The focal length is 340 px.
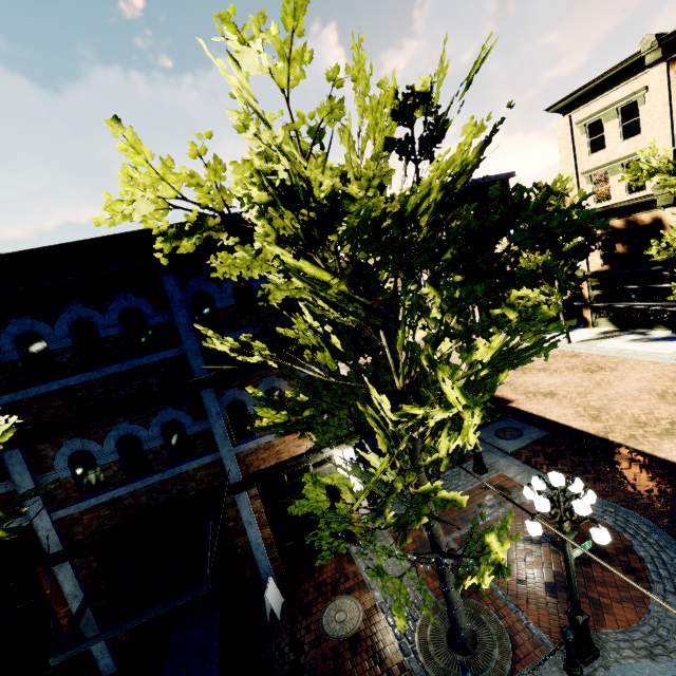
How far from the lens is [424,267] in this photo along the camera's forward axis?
171 inches

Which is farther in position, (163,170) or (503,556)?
(503,556)

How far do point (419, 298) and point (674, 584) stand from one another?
8486 millimetres

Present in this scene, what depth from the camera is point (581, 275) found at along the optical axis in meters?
23.2

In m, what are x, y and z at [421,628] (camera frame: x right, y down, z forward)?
(1.81, 6.29, 7.30)

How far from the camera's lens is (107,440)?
7.77 meters

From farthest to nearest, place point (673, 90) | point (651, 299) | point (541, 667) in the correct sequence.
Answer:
point (651, 299), point (673, 90), point (541, 667)

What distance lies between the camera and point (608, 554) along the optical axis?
8.03m

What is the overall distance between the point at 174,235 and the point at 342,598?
9183 millimetres

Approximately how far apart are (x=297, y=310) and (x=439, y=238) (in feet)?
11.6

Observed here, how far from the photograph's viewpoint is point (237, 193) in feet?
12.9

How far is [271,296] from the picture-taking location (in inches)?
202

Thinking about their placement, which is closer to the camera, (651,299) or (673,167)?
(673,167)

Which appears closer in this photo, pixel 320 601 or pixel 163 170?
pixel 163 170

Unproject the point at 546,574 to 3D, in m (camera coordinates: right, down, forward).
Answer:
(4.82, 5.45, 7.81)

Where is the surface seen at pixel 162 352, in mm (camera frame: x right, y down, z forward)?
(-4069, 330, 7820)

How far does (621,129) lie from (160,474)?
27.8 m

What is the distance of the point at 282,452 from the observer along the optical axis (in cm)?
901

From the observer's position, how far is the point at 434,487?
3420 millimetres

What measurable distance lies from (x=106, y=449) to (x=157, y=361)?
91.0 inches

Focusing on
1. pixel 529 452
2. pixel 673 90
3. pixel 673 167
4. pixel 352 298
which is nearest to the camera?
pixel 352 298

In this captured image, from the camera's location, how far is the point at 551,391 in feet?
54.4

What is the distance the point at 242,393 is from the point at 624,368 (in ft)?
62.1
